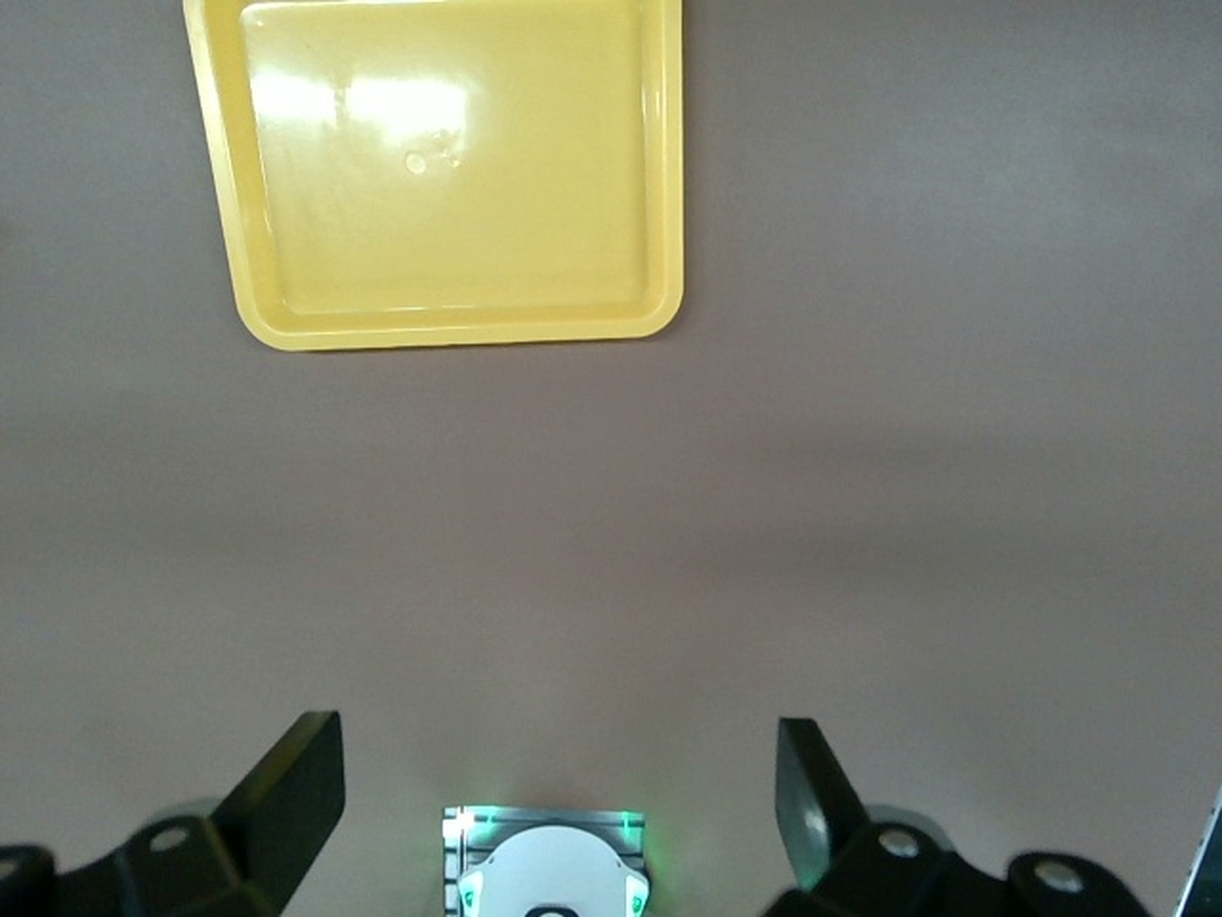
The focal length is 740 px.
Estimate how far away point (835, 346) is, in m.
0.597
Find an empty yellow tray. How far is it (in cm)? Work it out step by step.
Location: (449, 172)
Endpoints: (214, 175), (682, 175)
Size in pixels = 682 - 214 = 468 px
Real size ≈ 33.6 cm
Distance from the camera = focal length · real size / size in pixels = 740 · 33.6 / 468 = 53.1 cm
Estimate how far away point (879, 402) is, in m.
0.612
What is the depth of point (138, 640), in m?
0.659
